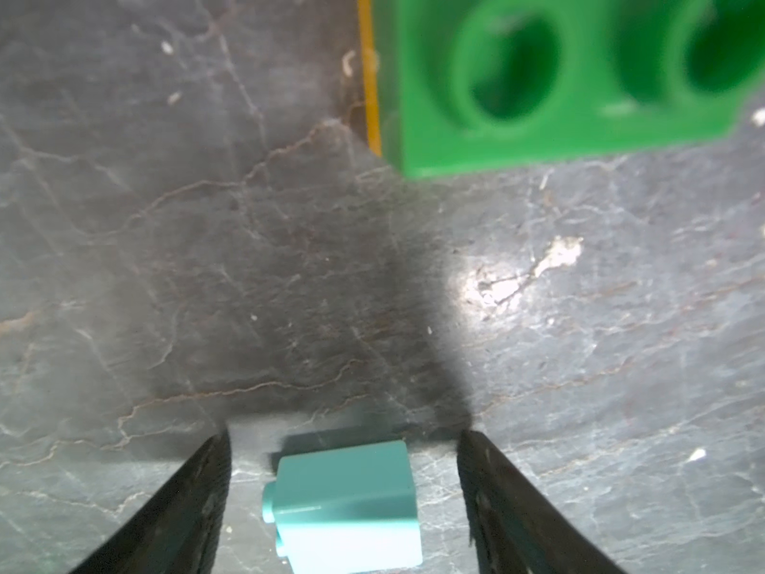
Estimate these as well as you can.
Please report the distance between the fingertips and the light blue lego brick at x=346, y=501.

Approximately 1.2 cm.

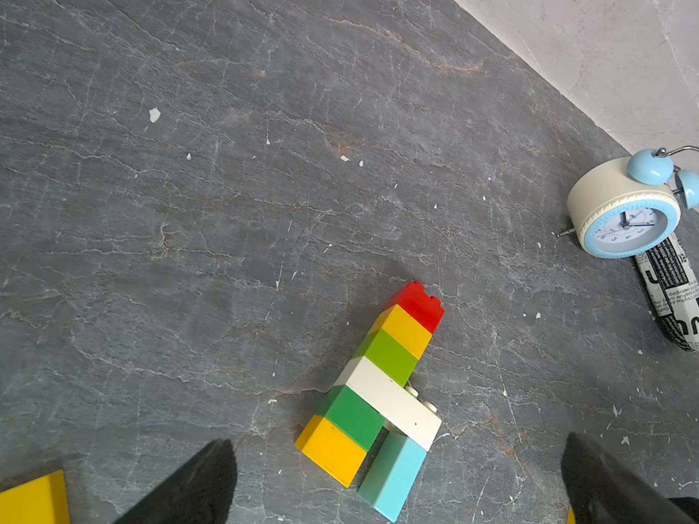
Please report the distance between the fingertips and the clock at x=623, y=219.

Approximately 31.8 cm.

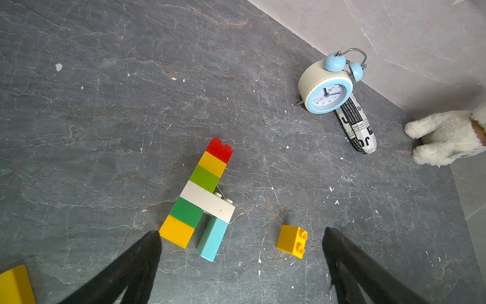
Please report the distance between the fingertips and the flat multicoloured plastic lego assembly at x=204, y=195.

Approximately 11.1 cm.

